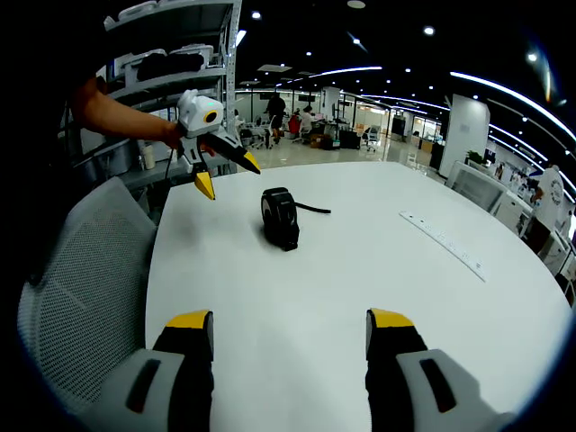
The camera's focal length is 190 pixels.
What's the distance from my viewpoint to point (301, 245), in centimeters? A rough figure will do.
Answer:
33
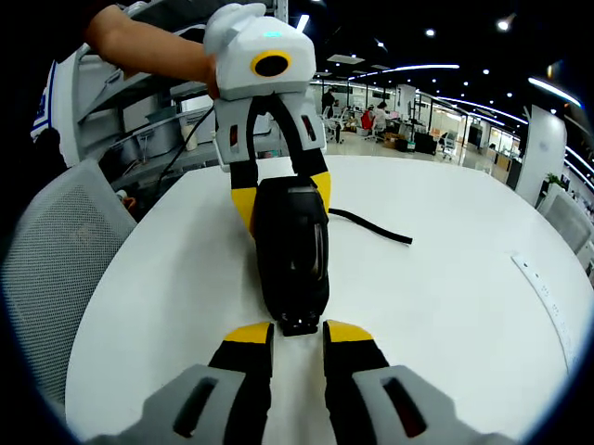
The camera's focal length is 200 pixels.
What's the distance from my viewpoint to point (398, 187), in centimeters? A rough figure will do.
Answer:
33
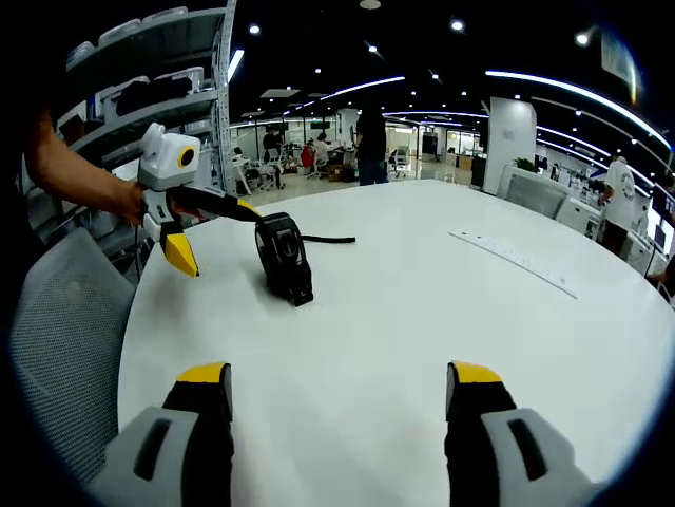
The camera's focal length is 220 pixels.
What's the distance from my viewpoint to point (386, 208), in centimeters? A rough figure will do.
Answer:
55
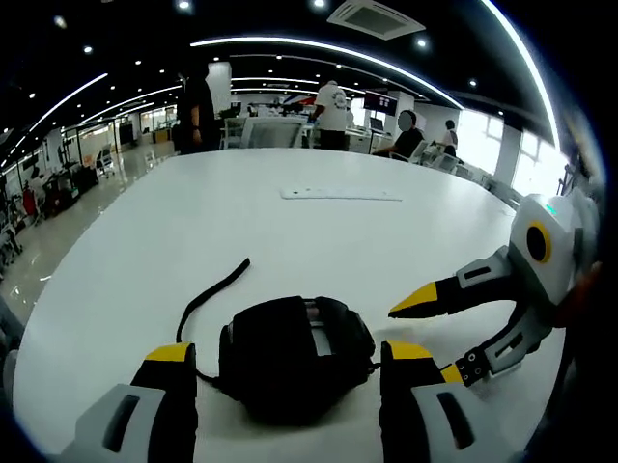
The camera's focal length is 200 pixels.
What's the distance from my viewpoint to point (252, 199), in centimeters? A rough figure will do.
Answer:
37
